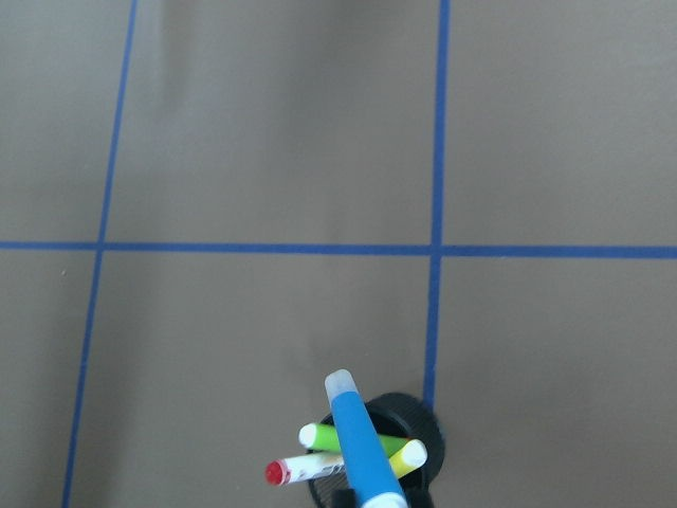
Between the point at (x=7, y=381) and the point at (x=263, y=309), the one more in the foreground is the point at (x=263, y=309).
In camera coordinates, the point at (x=87, y=218) has a depth of 57.0 centimetres.
Measured in 3D, the distance from the point at (x=440, y=134) to the point at (x=87, y=218) is 41.2 centimetres.
The point at (x=195, y=439) lies at roughly 49.2 centimetres from the camera.
Along the camera's viewing axis, the point at (x=138, y=219) is 54.8 centimetres out.
The point at (x=440, y=134) lies at roughly 44.5 centimetres from the camera.
